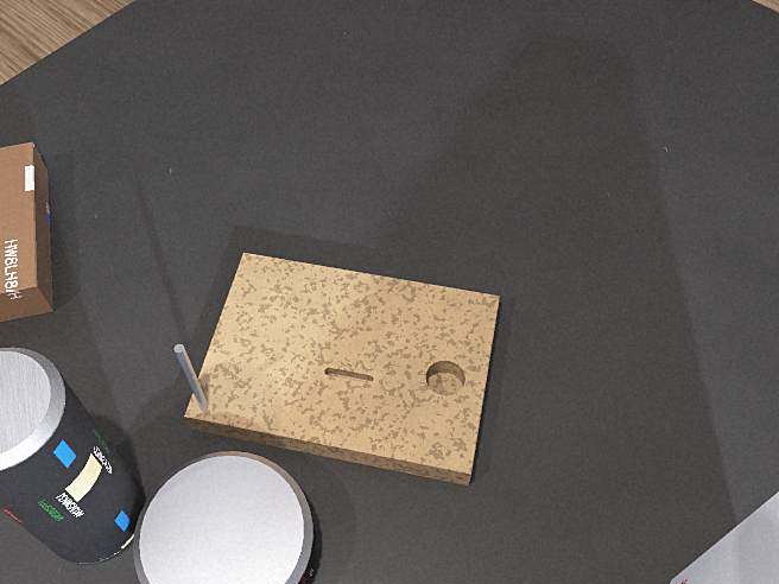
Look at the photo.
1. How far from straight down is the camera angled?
33 deg
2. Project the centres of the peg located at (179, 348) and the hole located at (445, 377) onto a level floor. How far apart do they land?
13.0 cm
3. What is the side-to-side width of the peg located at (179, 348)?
0.5 cm
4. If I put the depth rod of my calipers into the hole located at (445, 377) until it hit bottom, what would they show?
1.4 cm
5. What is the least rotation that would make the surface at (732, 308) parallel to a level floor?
0 deg
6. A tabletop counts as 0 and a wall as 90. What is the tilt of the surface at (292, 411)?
0 deg
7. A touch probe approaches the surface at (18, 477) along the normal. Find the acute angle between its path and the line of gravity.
90 deg
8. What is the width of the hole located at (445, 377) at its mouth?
2.1 cm
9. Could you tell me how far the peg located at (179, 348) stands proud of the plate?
6.4 cm
